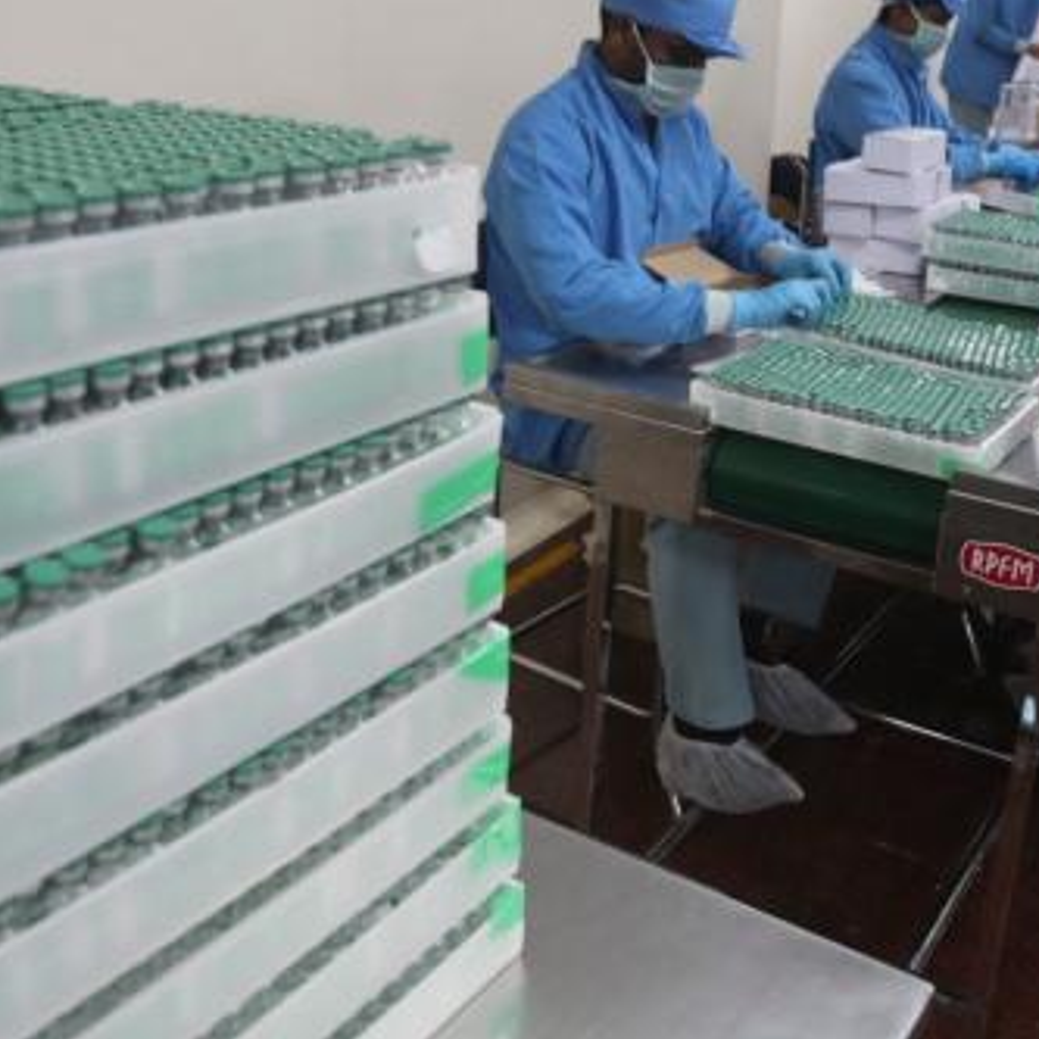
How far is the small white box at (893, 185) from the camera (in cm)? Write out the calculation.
Endpoints: (824, 180), (949, 189)
True span ≈ 28.5 cm
Span in pixels = √((949 - 824)² + (189 - 180)²) = 125 px
Focal length ≈ 1310 px
Distance = focal length × true span / span in pixels = 1310 × 28.5 / 125 = 298.7 cm
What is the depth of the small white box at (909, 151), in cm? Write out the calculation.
Endpoints: (858, 156), (947, 156)
True span ≈ 19.6 cm
Span in pixels = 947 - 858 = 89 px
Distance = focal length × true span / span in pixels = 1310 × 19.6 / 89 = 288.5 cm
